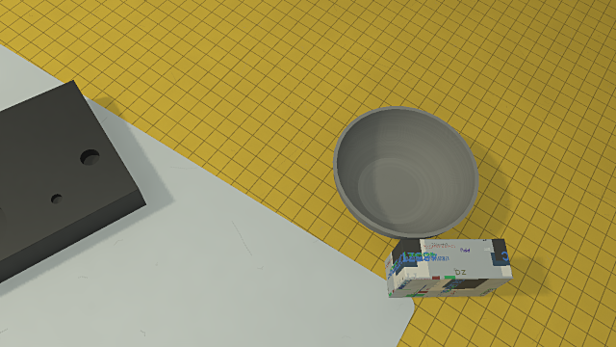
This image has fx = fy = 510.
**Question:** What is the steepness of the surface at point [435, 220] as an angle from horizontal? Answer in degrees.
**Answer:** 52

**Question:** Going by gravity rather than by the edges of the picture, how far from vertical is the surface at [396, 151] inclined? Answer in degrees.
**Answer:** 51

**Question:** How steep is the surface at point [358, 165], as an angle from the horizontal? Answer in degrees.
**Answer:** 41

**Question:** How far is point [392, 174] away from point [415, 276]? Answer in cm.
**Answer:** 11

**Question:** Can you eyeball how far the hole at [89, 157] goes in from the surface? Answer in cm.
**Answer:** 1

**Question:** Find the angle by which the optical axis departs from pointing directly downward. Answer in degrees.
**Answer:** 28

